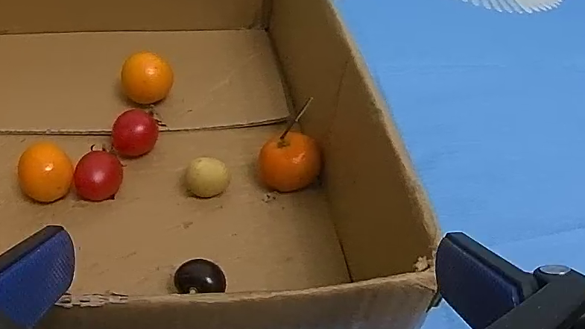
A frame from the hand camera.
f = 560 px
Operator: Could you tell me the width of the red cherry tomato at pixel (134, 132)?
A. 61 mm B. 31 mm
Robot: B. 31 mm
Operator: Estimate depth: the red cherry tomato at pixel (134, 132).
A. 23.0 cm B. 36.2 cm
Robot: B. 36.2 cm
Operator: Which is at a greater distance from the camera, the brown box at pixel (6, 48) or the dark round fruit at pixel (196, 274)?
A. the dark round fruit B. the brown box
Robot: B. the brown box
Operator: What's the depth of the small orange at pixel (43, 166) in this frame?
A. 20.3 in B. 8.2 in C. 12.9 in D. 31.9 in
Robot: C. 12.9 in
